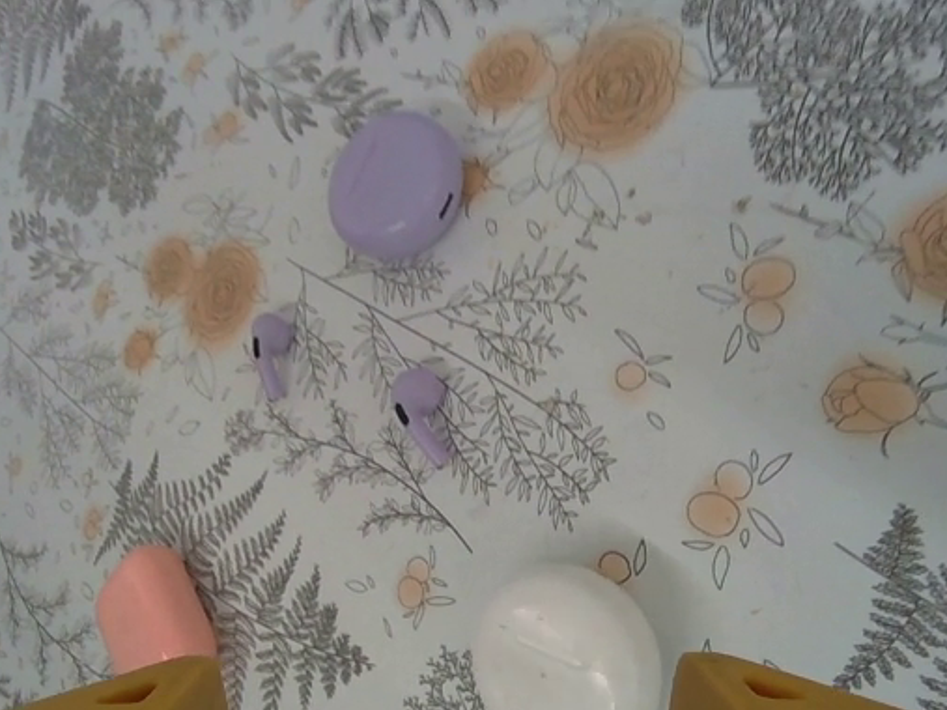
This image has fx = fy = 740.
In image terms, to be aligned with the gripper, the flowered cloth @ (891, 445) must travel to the left.
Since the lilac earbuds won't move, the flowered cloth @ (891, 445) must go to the left in the image to meet it.
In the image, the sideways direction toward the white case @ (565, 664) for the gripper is right.
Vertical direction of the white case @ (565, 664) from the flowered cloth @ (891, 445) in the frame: down
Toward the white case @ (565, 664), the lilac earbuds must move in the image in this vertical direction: down.
